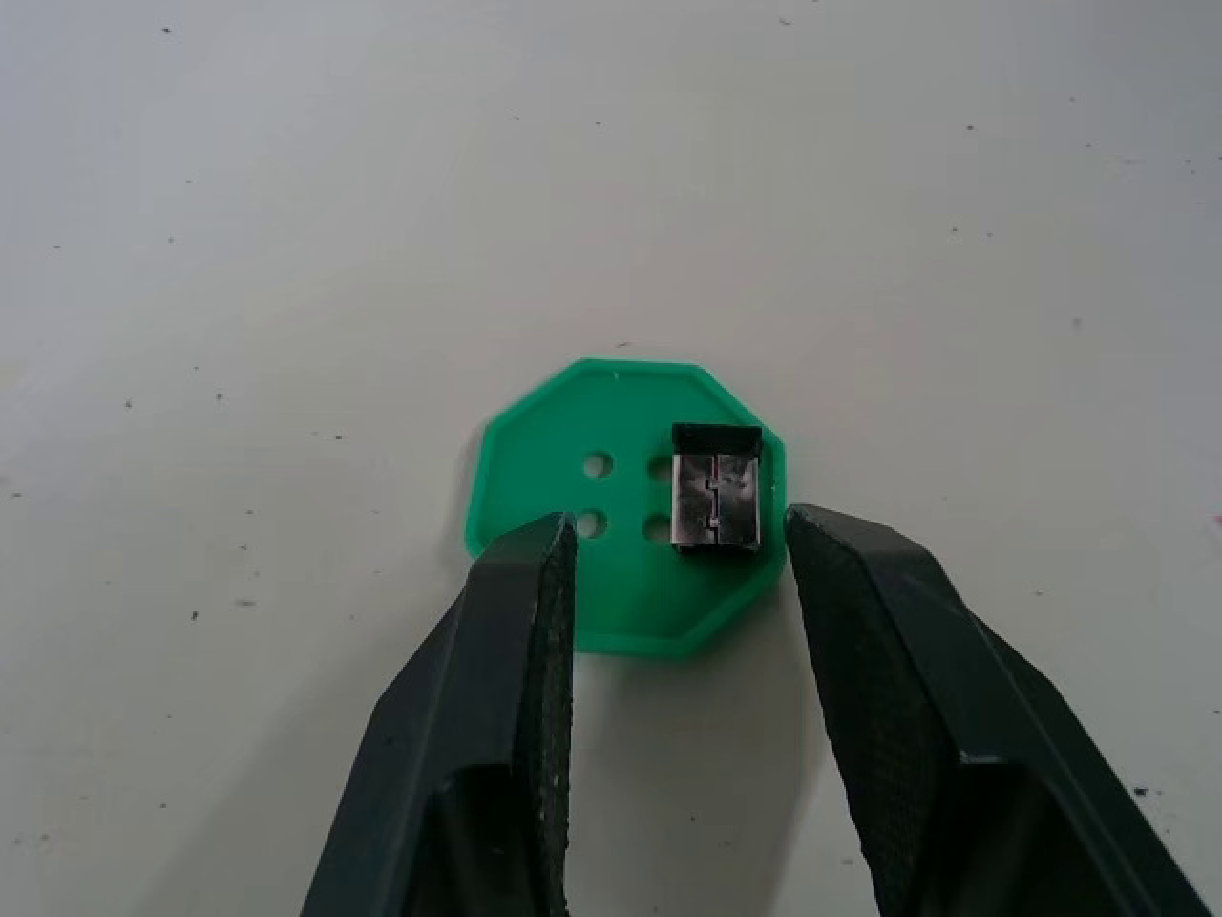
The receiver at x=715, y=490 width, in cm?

Somewhere near 1.3 cm.

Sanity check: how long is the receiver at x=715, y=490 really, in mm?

close to 18 mm

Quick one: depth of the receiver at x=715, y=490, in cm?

Close to 10.9 cm.

